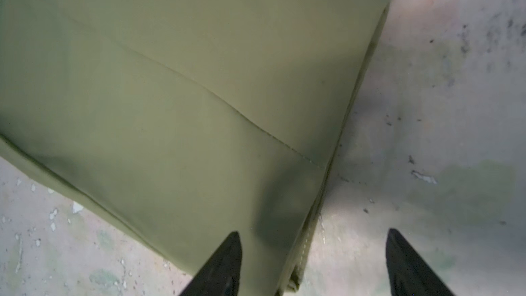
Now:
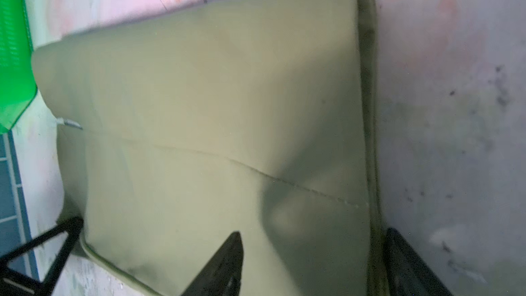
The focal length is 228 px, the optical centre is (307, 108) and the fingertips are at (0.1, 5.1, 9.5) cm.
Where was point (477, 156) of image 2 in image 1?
[442, 89]
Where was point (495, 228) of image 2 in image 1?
[447, 142]
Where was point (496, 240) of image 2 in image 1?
[447, 151]
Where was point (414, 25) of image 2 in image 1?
out of view
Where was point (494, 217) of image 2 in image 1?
[448, 134]
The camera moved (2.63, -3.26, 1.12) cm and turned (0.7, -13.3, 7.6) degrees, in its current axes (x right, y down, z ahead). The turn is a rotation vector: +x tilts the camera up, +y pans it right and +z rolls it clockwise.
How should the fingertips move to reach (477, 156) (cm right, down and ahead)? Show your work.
Match in image 1: (442, 89)
Lens distortion: small
Without the rotation = (442, 89) rotated by (-0.7, 13.3, -7.6) degrees = (522, 63)
Shift in y = 63 - 156 = -93 px
Pixels from centre = 63 - 108 = -45 px
Depth = (focal length × move down - pixels from centre × move ahead) / shift = (228 × (-3.26) - (-45) × 1.12) / (-93) = (-743.28 - (-50.4)) / (-93) = -692.88 / (-93) = 7.5 cm
Right of the camera = (x - centre x) × depth / focal length = (477 - 307) × 7.5 / 228 = 5.6 cm
Down from the camera = (y - centre y) × depth / focal length = (156 - 108) × 7.5 / 228 = 1.6 cm
From the fingertips = (right, down, depth) - fingertips = (5.6, 1.6, 7.5) - (0.1, 5.1, 9.5) = (5.5, -3.5, -2.0) cm
Between the fingers? no
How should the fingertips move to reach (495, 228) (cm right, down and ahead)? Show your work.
Match in image 1: (447, 142)
Lens distortion: small
Without the rotation = (447, 142) rotated by (-0.7, 13.3, -7.6) degrees = (539, 125)
Shift in y = 125 - 228 = -103 px
Pixels from centre = 125 - 108 = 17 px
Depth = (focal length × move down - pixels from centre × move ahead) / shift = (228 × (-3.26) - 17 × 1.12) / (-103) = (-743.28 - 19.04) / (-103) = -762.32 / (-103) = 7.4 cm
Right of the camera ≈ 6.1 cm
Down from the camera ≈ 3.6 cm
From the fingertips = (right, down, depth) - fingertips = (6.1, 3.6, 7.4) - (0.1, 5.1, 9.5) = (6.0, -1.5, -2.1) cm
Between the fingers? no
